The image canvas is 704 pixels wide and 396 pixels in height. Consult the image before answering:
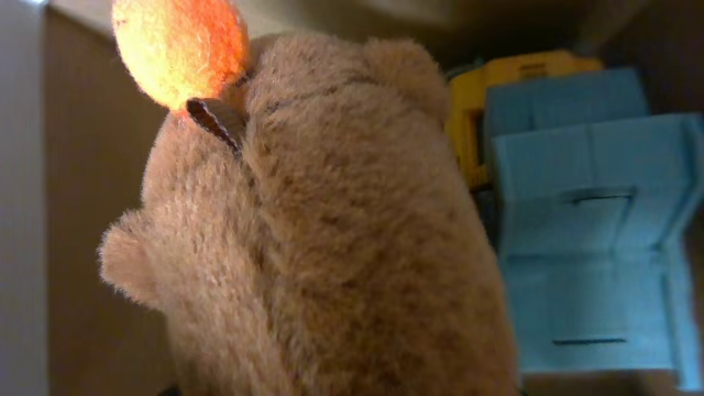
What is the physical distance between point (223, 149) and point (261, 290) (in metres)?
0.031

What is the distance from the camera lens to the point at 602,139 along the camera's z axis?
0.278 feet

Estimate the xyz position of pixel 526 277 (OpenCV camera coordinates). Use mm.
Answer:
(46, 21, 93)

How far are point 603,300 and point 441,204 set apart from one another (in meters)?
0.053

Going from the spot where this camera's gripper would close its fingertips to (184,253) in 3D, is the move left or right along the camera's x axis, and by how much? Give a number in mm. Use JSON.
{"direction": "left", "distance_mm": 33}

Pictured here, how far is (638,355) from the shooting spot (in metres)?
0.087

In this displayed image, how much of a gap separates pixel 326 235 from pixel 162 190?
1.45 inches

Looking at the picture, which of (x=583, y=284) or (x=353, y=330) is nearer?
(x=353, y=330)

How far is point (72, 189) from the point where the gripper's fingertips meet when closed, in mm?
86

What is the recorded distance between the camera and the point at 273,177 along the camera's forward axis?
0.237 ft

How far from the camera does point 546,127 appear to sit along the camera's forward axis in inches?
3.73

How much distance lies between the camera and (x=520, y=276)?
0.305 ft

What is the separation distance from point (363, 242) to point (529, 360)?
60mm

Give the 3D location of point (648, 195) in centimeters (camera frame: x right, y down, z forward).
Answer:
(6.8, 0.0, 8.1)

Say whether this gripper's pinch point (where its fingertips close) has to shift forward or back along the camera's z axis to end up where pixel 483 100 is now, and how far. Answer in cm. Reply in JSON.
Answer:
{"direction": "forward", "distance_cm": 1.8}

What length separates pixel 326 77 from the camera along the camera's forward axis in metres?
0.080

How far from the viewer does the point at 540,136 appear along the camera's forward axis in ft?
0.293

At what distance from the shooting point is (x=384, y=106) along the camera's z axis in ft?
0.255

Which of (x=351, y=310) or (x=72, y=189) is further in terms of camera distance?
(x=72, y=189)

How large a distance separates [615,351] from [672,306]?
1.7cm

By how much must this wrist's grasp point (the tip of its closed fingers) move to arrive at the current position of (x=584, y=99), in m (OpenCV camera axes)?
(0.064, -0.061, 0.001)

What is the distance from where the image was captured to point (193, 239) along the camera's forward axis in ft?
0.233

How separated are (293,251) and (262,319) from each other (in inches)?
0.53

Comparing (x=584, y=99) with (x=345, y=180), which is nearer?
(x=345, y=180)

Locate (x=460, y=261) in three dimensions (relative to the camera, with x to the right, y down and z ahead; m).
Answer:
(0.022, 0.013, 0.070)
